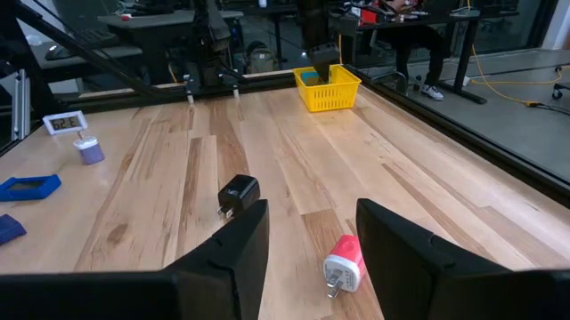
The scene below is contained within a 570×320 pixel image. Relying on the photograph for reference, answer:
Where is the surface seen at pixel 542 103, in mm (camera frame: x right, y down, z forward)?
(2762, -626, 3101)

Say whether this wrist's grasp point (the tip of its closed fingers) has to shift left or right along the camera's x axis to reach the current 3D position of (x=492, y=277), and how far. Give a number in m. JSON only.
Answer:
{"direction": "right", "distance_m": 0.021}

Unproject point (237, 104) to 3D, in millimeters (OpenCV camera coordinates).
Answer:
(-124, -135, 688)

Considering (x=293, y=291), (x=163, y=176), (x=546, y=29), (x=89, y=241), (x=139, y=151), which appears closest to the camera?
(x=293, y=291)

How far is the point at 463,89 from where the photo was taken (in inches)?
143.22

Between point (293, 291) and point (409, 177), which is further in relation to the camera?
point (409, 177)

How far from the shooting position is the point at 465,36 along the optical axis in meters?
3.427

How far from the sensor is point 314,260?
0.877 ft

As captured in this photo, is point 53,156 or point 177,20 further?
point 177,20

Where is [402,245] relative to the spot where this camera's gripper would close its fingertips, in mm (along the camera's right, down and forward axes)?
(18, 3, -37)

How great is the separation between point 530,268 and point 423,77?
3733 millimetres

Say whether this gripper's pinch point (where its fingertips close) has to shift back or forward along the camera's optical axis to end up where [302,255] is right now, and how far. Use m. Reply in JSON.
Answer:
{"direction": "forward", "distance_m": 0.164}

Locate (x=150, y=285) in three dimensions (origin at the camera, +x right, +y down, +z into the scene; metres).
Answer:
(-0.017, 0.015, 0.035)

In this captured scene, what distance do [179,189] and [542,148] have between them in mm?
3001

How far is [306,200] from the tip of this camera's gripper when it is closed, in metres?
0.240

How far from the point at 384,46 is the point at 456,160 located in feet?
10.670

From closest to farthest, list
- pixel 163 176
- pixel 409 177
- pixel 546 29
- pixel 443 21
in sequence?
pixel 409 177 → pixel 163 176 → pixel 443 21 → pixel 546 29

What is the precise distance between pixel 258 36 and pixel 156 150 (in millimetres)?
3988

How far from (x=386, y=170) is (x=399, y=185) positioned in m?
0.036

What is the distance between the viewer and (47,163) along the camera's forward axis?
0.476 m

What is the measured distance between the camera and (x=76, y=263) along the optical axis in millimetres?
281

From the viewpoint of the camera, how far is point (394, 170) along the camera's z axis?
15.36 inches

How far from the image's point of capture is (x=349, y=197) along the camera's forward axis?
1.131 feet

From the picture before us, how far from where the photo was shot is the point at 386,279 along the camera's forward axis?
3.19 inches

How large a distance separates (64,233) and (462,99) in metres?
4.046

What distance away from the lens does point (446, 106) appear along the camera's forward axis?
3334 millimetres

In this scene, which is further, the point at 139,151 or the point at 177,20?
the point at 177,20
